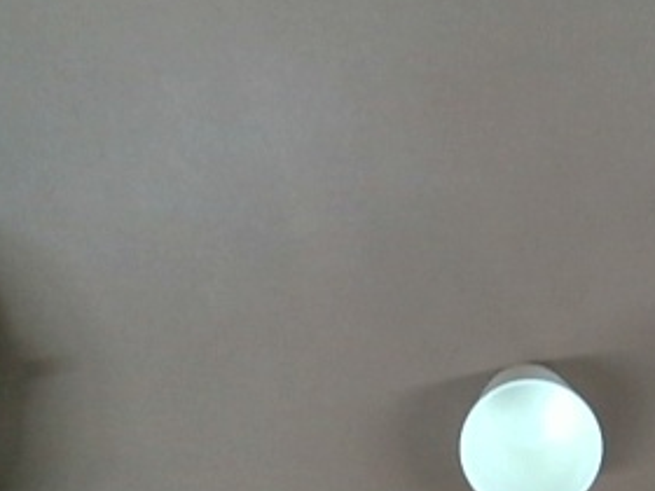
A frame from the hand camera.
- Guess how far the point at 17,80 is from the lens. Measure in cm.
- 59.7 centimetres.
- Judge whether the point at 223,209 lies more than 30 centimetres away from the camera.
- Yes.
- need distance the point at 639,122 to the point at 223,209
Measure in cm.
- 26.0 centimetres.
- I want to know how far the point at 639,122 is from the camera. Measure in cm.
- 52.6 centimetres.
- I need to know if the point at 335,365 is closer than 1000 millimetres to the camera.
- Yes.
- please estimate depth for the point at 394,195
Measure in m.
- 0.559 metres.
